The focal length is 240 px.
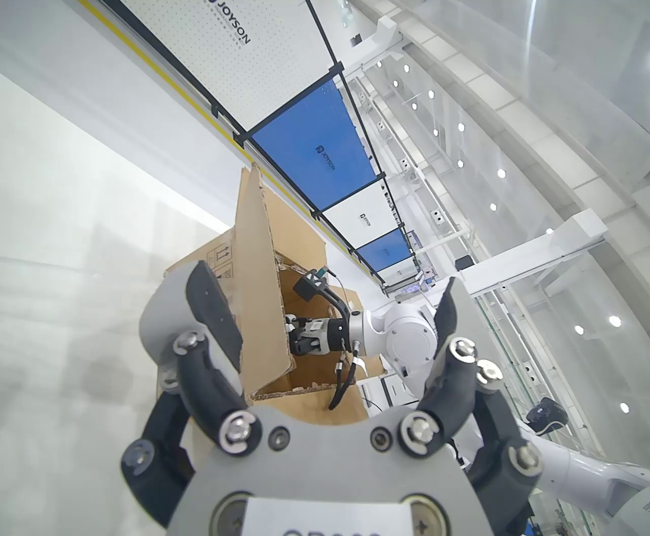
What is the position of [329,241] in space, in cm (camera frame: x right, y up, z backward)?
(0.2, 41.8, -375.4)

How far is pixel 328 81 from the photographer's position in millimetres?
2069

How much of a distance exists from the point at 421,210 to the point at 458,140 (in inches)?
75.46

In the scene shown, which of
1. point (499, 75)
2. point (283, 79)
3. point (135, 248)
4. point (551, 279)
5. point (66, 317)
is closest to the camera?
point (66, 317)

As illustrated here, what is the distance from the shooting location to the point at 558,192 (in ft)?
13.990

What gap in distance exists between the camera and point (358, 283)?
4.143 meters

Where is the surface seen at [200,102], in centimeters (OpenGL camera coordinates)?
(-107.0, 136.9, -192.8)

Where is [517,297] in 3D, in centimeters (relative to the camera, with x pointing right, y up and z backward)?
(484.9, -76.5, -613.1)

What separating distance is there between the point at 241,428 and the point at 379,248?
467.5 centimetres

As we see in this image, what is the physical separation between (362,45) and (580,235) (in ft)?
20.093

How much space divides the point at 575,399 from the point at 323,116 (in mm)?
7497

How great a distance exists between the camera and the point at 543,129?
414.8 centimetres

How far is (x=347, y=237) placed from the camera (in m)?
4.138

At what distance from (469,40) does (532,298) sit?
608.1 centimetres

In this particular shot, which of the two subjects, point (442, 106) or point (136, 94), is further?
point (442, 106)

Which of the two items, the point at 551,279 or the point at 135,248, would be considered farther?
the point at 551,279

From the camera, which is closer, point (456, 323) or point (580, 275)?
point (456, 323)

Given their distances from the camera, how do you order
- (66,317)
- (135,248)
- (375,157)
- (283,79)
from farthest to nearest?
1. (375,157)
2. (283,79)
3. (135,248)
4. (66,317)

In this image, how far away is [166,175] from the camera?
4.367ft

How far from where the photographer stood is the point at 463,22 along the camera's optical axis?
441.0 cm

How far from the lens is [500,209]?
19.256ft

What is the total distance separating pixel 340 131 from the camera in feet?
8.243

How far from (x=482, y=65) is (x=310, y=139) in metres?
4.862
